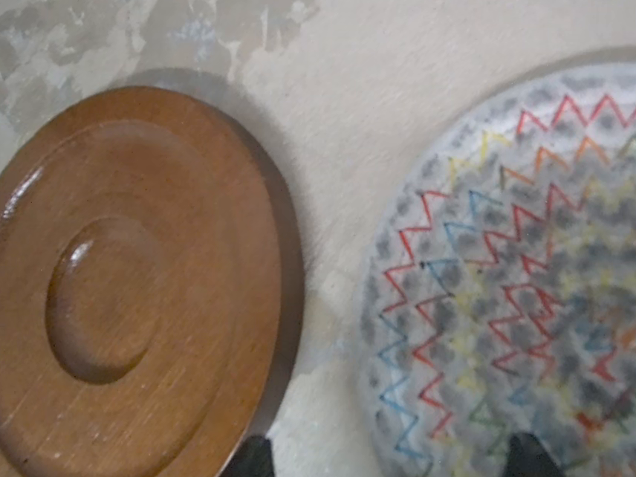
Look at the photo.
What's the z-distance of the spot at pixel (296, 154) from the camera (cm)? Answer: 13.3 centimetres
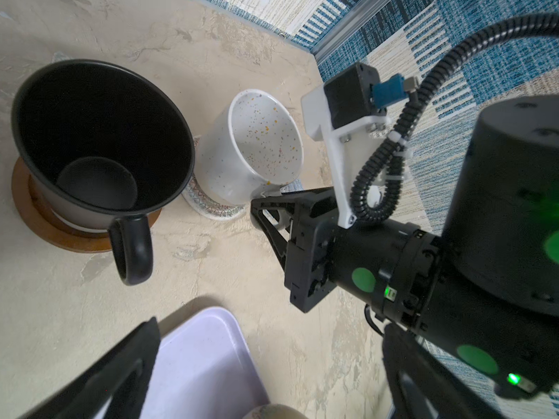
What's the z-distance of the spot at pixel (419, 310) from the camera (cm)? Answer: 13.1 centimetres
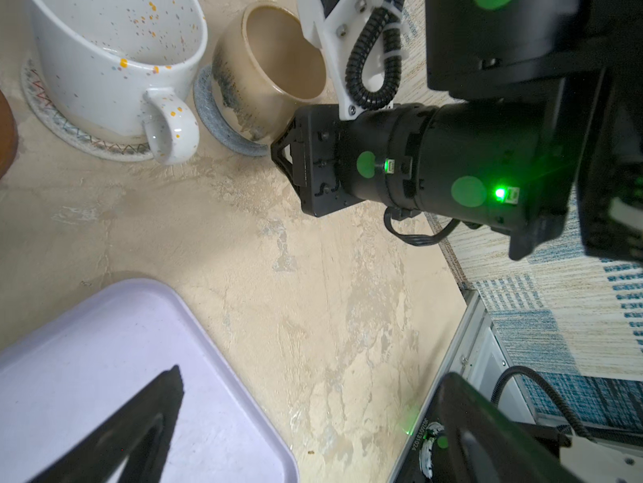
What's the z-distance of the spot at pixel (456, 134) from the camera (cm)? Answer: 12.8 centimetres
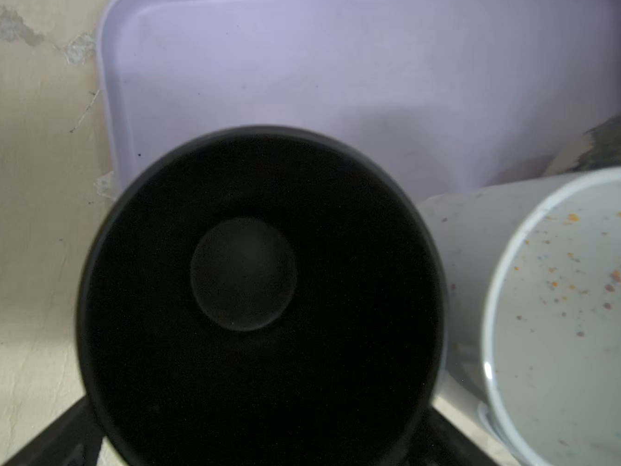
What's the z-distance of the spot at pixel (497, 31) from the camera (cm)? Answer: 21.0 centimetres
